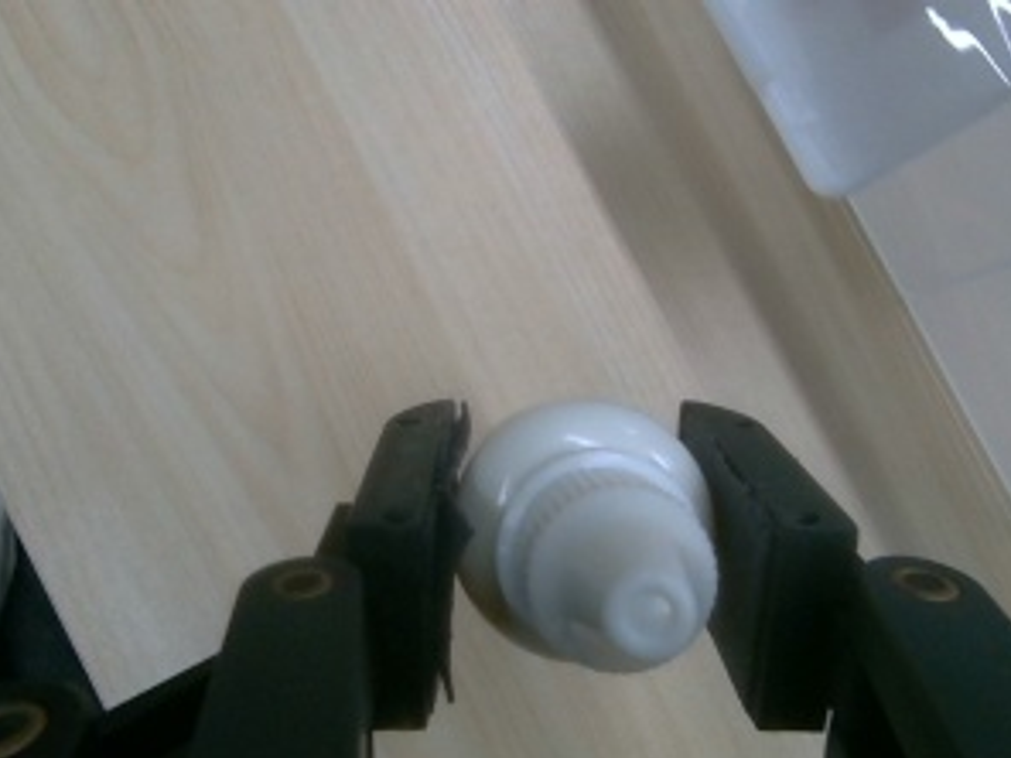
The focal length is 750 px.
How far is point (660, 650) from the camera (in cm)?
6.9
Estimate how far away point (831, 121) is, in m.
0.127
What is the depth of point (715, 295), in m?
0.183
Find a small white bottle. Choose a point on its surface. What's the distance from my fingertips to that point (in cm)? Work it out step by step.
Where the fingertips would meet: at (556, 452), depth ≈ 11.2 cm
Small white bottle: at (585, 571), depth ≈ 7.1 cm
Ahead = object depth - fingertip depth = 7.1 - 11.2 = -4.1 cm
Right of the fingertips ≈ 0.0 cm
Down from the fingertips ≈ 0.9 cm
Straight-line distance = √(ahead² + right² + down²) = √((-4.1)² + 0.0² + 0.9²) = 4.2 cm
